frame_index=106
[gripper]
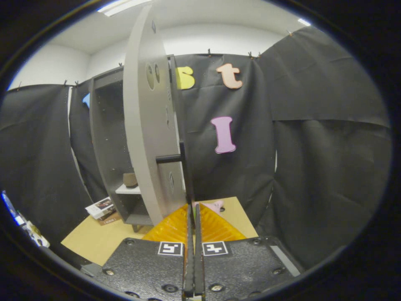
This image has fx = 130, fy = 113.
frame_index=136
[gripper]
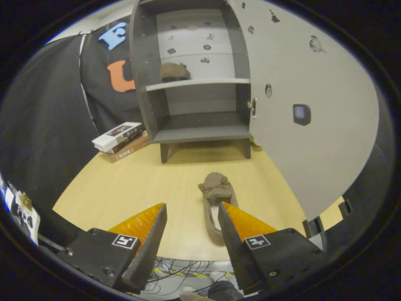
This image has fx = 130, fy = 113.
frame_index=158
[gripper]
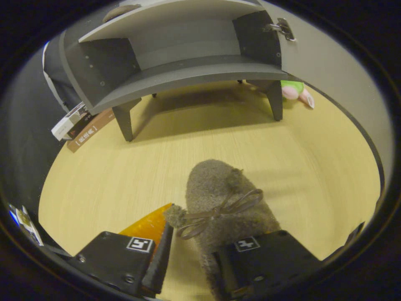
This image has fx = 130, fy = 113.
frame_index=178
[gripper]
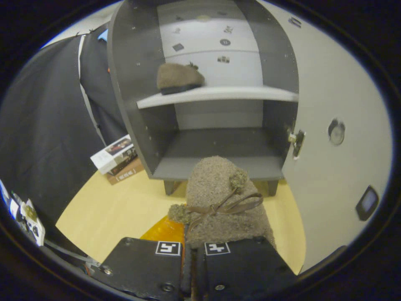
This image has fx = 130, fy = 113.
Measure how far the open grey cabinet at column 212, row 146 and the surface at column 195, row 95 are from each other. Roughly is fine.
~0.23 m
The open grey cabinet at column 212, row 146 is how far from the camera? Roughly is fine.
~0.44 m
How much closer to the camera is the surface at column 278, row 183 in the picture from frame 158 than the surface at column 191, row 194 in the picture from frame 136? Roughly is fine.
0.22 m
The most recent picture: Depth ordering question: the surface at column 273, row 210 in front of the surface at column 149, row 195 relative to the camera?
yes
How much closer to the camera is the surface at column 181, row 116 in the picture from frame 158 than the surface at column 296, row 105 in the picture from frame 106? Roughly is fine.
0.32 m
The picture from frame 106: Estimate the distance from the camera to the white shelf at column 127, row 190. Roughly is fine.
~0.52 m
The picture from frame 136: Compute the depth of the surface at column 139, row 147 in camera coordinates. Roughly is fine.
~0.66 m
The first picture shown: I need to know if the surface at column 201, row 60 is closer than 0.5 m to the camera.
no
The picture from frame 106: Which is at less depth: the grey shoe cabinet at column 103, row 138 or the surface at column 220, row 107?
the grey shoe cabinet at column 103, row 138
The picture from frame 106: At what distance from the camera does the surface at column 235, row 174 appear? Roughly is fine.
~1.02 m
